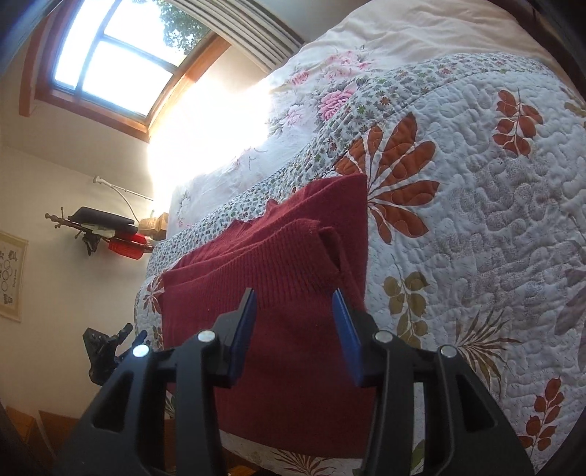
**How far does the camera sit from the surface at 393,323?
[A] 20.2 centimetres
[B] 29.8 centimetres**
[A] 20.2 centimetres

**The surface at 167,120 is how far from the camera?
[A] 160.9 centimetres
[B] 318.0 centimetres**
[A] 160.9 centimetres

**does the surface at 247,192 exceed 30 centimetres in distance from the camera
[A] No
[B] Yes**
[B] Yes

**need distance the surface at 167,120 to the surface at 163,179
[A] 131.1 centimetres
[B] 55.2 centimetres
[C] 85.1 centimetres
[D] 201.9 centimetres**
[C] 85.1 centimetres

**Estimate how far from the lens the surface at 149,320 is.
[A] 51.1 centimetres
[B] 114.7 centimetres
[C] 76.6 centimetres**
[A] 51.1 centimetres

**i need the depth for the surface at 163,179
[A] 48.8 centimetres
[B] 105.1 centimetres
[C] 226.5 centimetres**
[C] 226.5 centimetres

